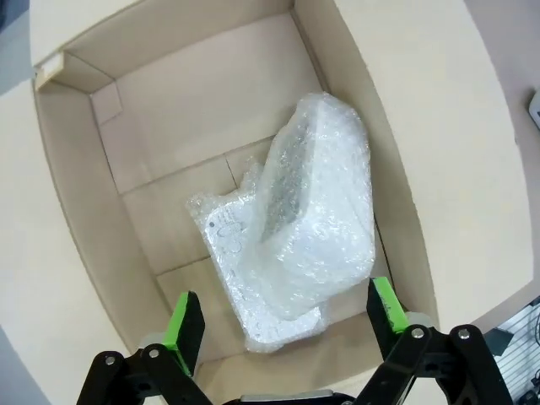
how about the cardboard box at pixel (80,177), is it farther than 20 inches from the camera

no

Depth check: is the point at (328,59) in front of the point at (195,182) from the camera's point of view?

yes

depth from camera for the point at (331,308)
Answer in inches.

12.6

Can you tell how far the point at (161,198) is from the camera, in inches?

12.0

